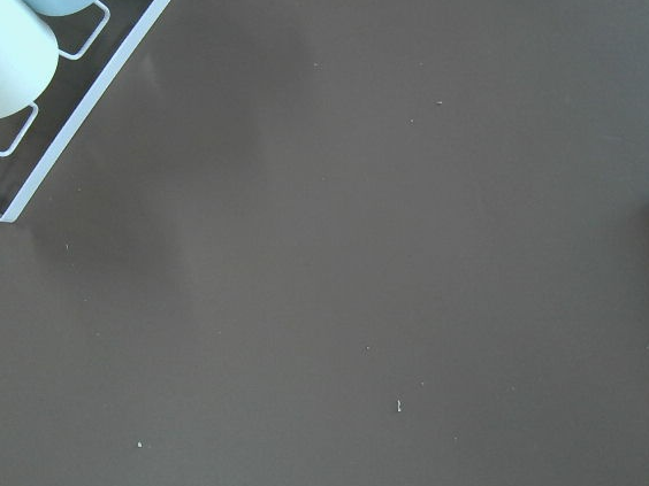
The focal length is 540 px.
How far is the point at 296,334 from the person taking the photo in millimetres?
371

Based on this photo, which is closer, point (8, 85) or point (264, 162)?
point (8, 85)

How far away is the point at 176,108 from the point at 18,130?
0.402ft

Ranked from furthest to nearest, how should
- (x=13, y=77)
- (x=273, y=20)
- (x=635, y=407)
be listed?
(x=273, y=20), (x=635, y=407), (x=13, y=77)

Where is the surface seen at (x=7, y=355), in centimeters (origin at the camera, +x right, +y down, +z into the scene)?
(-23.4, 8.3, 39.8)

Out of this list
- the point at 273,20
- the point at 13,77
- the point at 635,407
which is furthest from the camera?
the point at 273,20

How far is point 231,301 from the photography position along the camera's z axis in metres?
0.377

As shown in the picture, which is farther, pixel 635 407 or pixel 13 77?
pixel 635 407

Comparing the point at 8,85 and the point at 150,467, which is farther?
the point at 150,467

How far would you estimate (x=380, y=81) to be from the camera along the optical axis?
36.8 cm

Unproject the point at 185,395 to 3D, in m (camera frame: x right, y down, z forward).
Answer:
(-0.098, 0.108, 0.380)

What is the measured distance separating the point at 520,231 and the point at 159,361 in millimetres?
266

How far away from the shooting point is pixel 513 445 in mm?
351

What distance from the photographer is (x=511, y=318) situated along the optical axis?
35.3 centimetres

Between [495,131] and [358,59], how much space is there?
10.6 cm

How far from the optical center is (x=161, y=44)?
38.8 centimetres

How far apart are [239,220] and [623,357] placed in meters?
0.271

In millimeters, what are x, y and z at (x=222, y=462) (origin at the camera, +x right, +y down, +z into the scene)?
(-71, 153, 375)

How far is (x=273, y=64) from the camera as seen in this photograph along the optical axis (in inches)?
14.87

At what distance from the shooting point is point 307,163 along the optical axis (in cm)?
37.3

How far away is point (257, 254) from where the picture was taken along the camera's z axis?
0.376 m

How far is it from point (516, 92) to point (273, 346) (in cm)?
23.9

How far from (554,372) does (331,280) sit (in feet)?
0.518
